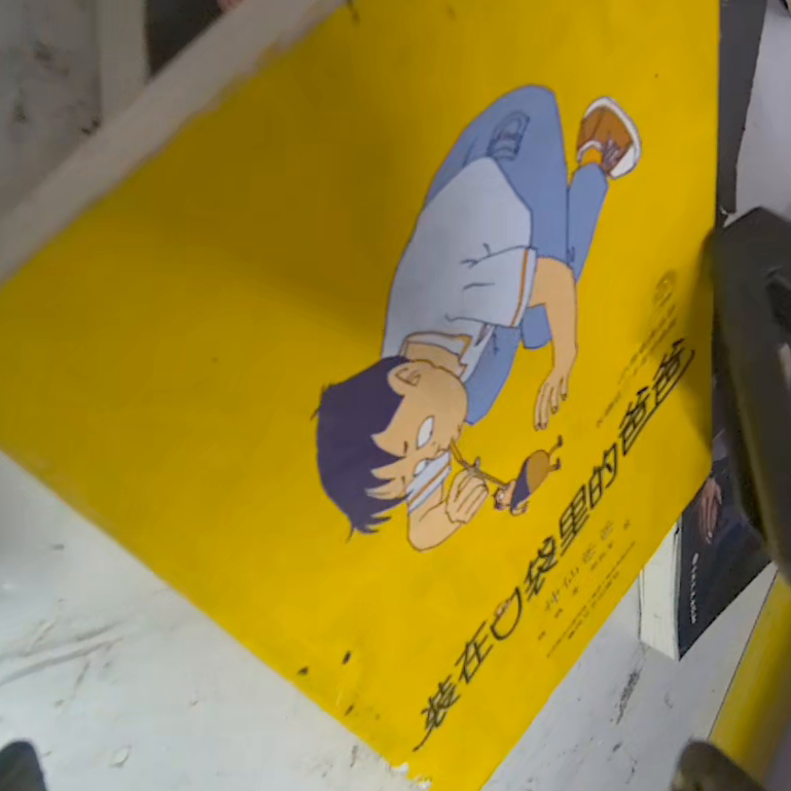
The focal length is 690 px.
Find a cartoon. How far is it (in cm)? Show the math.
Location: (490, 267)
Edges: (409, 541), (531, 86)
Apparent span = √((531 - 409)² + (541 - 86)²) = 471 px
True span ≈ 8.5 cm
Distance from the camera = focal length · true span / apparent span = 690 · 8.5 / 471 = 12.5 cm
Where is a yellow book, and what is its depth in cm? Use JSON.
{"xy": [332, 328], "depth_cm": 11.0}
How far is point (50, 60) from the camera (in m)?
0.10
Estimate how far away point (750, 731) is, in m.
0.53
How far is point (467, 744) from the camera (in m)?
0.20
